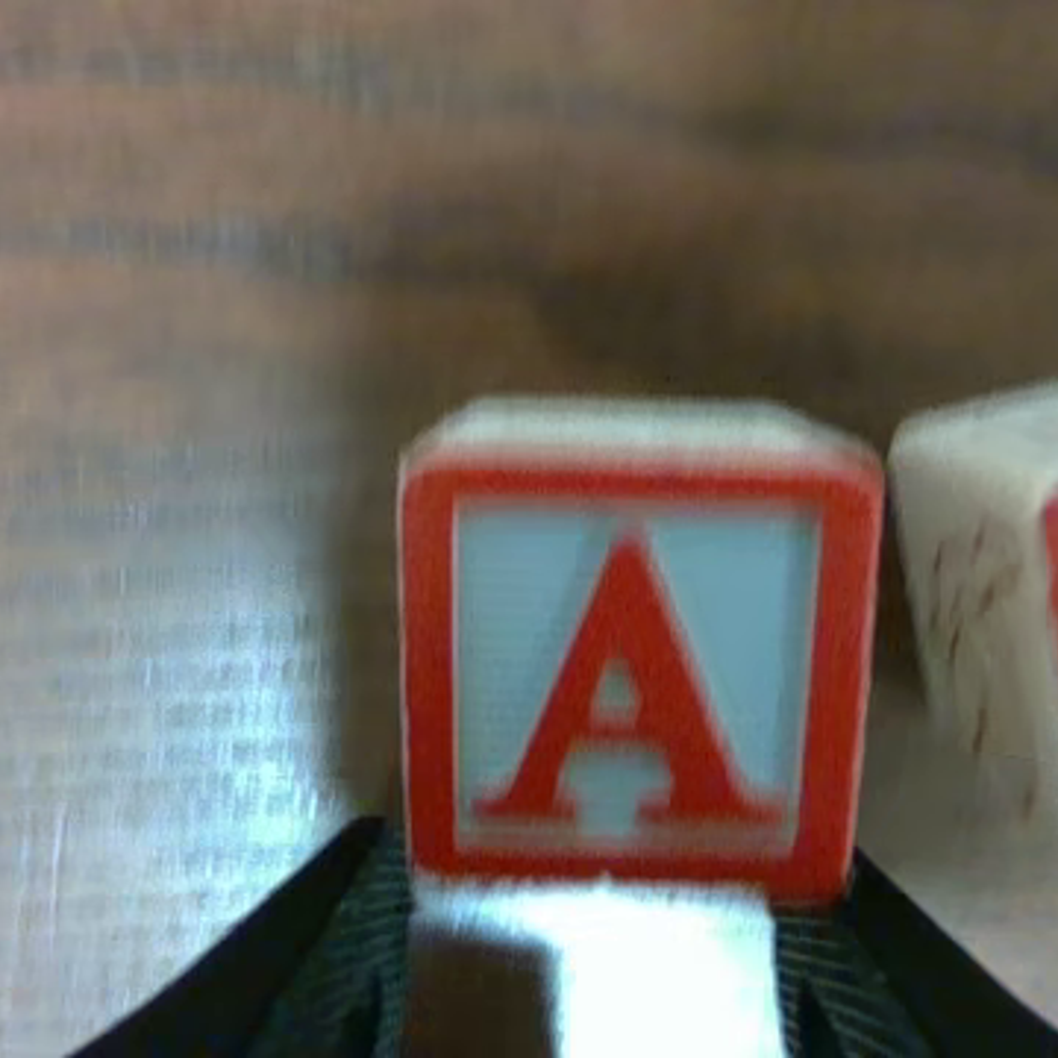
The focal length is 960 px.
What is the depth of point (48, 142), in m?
0.082
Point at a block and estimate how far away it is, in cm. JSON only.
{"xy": [639, 533], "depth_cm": 5.8}
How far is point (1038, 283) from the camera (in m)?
0.084
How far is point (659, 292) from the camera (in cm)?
8.5
